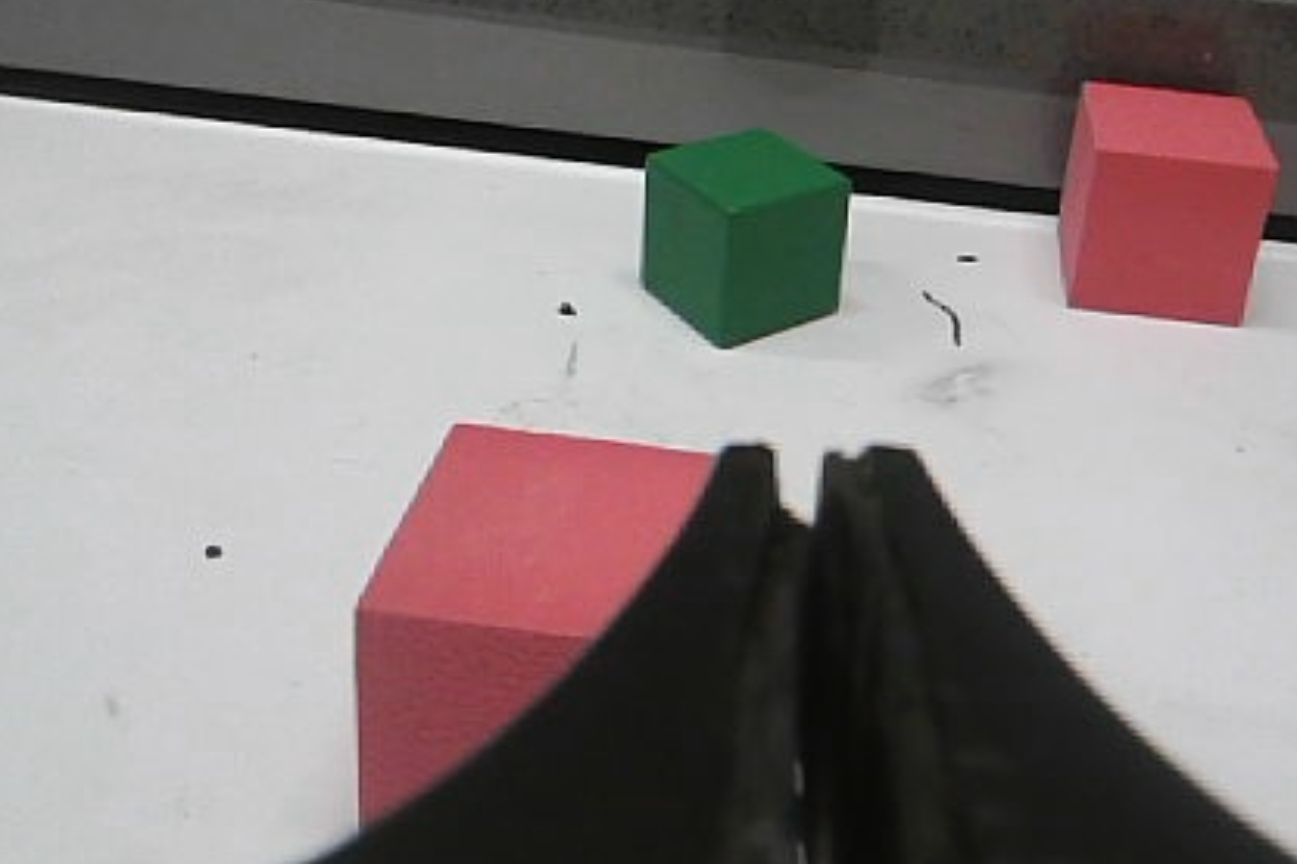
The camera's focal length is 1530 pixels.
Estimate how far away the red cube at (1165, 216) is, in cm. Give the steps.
Actual size: about 7.8 cm
Edges: (1154, 312), (1180, 93)
Size in the image = sqrt((1180 - 1154)^2 + (312 - 93)^2) = 221 px
Depth = focal length * actual size / size in the image = 1530 * 7.8 / 221 = 54.0 cm
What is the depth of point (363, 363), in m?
0.45
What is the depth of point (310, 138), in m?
0.58
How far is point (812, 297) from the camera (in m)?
0.49
